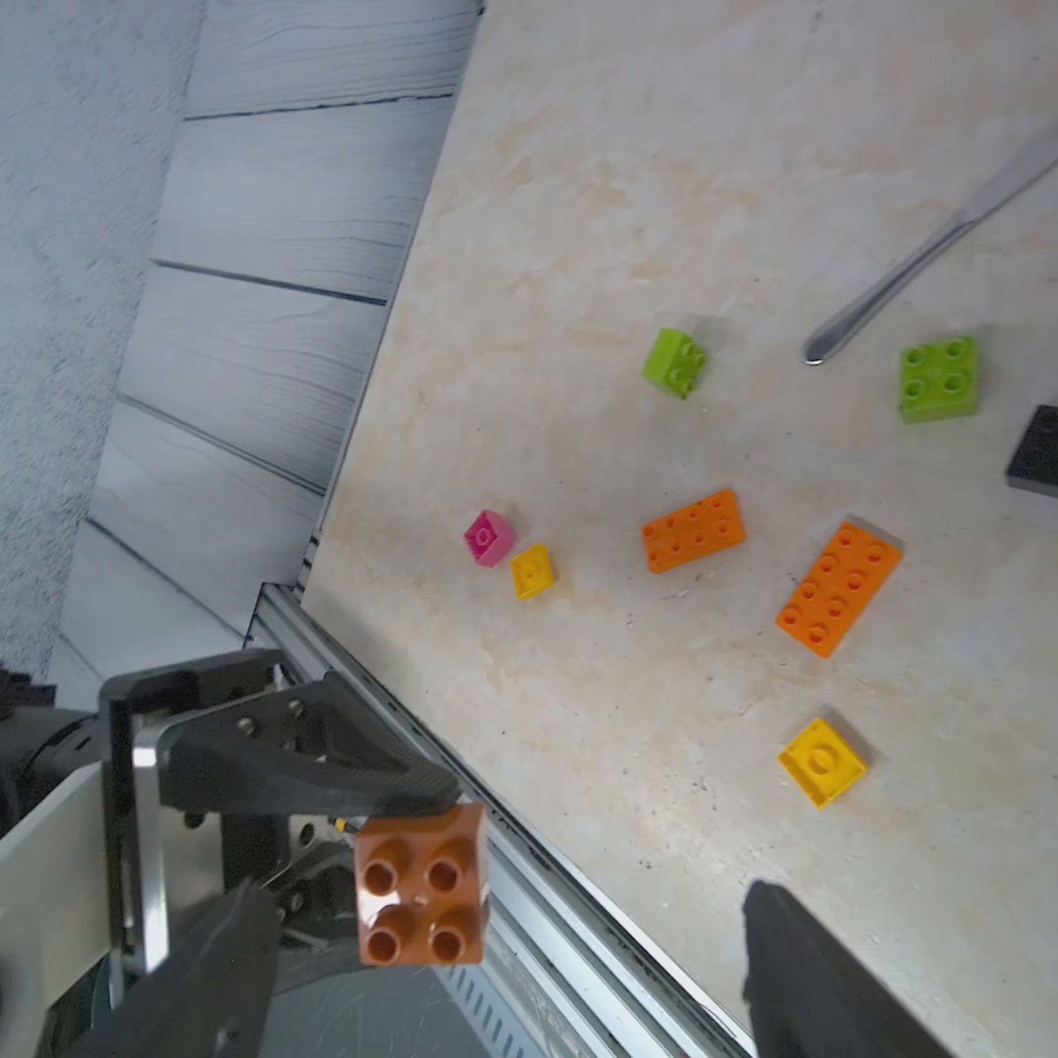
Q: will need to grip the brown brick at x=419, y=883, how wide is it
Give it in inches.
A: 1.3 inches
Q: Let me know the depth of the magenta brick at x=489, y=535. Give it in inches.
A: 19.1 inches
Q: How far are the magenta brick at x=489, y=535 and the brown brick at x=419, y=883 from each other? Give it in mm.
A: 351 millimeters
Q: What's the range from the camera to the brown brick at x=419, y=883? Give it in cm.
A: 14.7 centimeters
